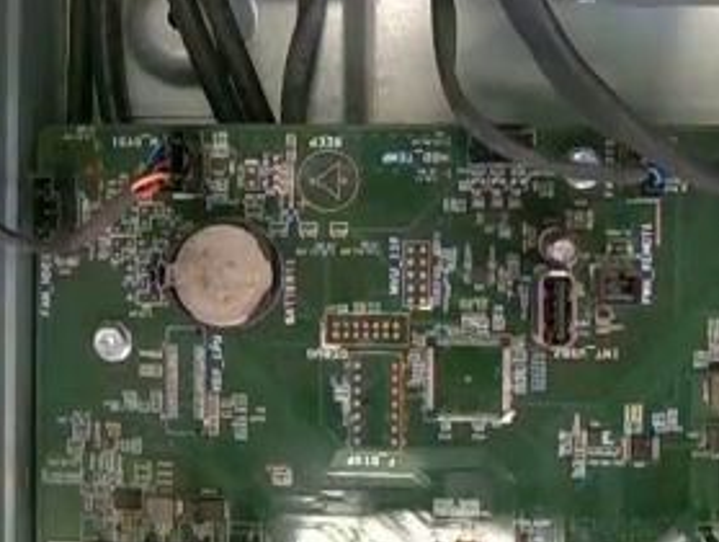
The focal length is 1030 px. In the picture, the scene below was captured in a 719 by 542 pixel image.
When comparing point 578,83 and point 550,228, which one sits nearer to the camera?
point 578,83

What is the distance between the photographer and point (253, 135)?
0.678 feet

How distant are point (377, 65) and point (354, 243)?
0.133 feet

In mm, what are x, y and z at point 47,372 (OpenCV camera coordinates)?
(-63, 21, 213)

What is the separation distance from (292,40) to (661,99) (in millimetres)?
79

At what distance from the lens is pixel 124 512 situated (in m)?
0.213

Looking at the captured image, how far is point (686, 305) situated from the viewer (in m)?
0.200

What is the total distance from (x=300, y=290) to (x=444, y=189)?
0.035 m

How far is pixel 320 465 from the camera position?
209 mm

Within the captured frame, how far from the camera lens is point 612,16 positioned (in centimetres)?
21.1

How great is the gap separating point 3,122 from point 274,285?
0.203 feet

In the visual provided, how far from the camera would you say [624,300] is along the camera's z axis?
7.72 inches

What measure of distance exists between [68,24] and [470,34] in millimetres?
87

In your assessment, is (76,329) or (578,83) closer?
(578,83)

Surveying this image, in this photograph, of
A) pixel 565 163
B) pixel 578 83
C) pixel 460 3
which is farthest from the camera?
pixel 460 3

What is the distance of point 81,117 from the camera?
0.220 metres

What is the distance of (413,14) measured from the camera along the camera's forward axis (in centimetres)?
21.6

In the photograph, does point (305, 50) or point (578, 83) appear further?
point (305, 50)

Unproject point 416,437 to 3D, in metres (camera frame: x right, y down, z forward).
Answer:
(0.011, 0.033, 0.206)

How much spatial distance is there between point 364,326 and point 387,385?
0.013m

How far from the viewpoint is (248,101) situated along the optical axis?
21.7 centimetres

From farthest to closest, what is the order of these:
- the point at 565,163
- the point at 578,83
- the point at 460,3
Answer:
the point at 460,3
the point at 565,163
the point at 578,83

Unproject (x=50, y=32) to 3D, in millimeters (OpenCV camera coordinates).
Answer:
(-65, -50, 216)
